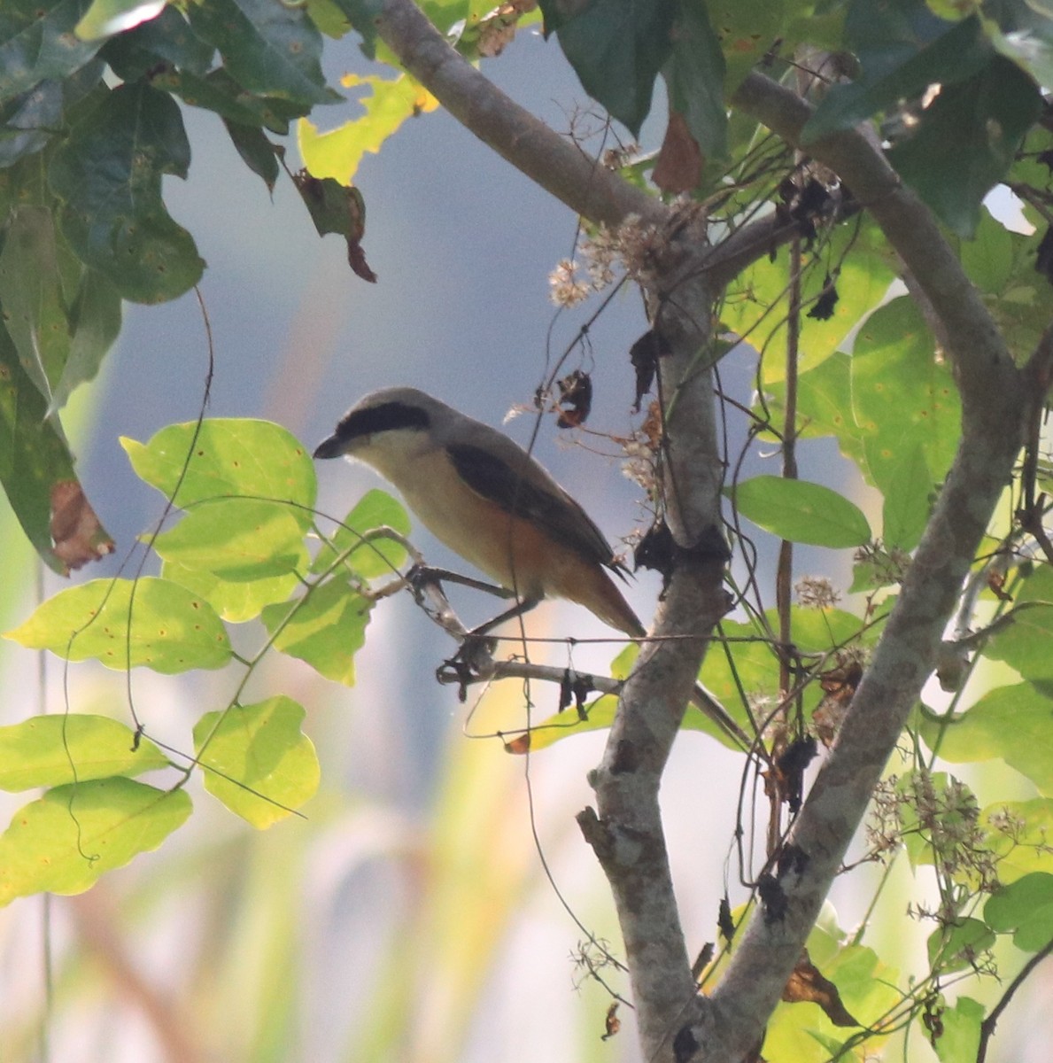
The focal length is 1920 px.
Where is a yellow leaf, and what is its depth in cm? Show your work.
Location: (365, 128)
Opposite edges: (305, 166), (420, 83)
Apparent span = √((420 − 305)² + (166 − 83)²) = 142 px
True span ≈ 5.9 cm
Distance = focal length × true span / apparent span = 1920 × 5.9 / 142 = 79.8 cm
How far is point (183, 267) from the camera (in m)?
0.631
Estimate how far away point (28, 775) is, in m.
0.725
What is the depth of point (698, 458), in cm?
72.6
